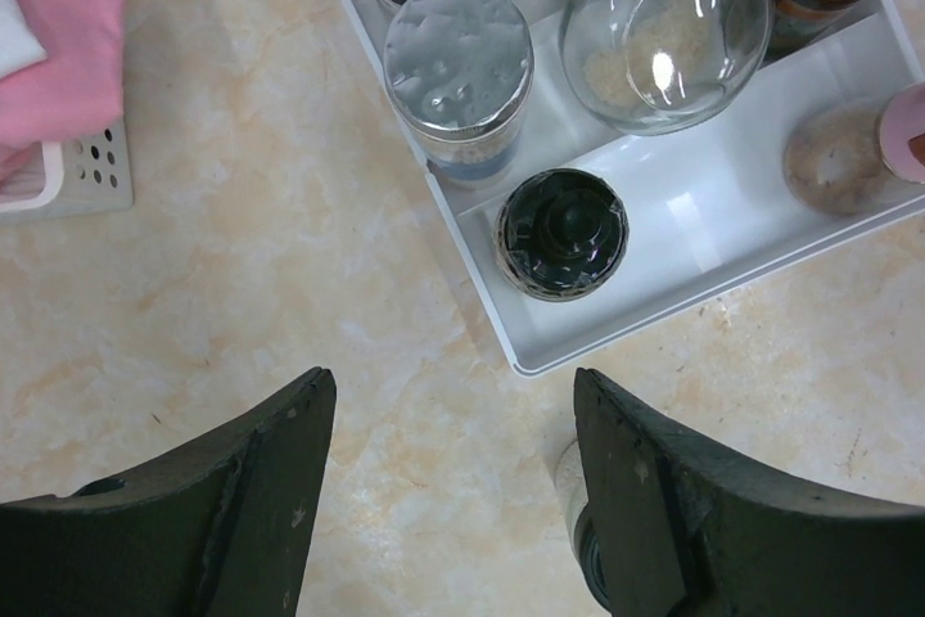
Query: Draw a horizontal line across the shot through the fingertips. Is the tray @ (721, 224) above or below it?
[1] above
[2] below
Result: [1]
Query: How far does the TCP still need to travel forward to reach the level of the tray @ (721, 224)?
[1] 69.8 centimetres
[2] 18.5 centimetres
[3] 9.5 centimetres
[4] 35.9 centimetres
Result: [2]
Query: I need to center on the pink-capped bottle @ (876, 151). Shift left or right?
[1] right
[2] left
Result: [1]
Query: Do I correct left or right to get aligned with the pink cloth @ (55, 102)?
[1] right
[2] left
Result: [2]
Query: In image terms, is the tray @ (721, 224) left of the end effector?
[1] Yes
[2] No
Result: [2]
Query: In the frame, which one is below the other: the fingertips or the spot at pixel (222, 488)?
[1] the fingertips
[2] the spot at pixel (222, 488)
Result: [2]
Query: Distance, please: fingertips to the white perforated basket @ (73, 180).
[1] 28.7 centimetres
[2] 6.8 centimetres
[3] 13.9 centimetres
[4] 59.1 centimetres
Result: [1]
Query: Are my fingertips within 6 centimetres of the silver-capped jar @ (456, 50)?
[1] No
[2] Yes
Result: [1]
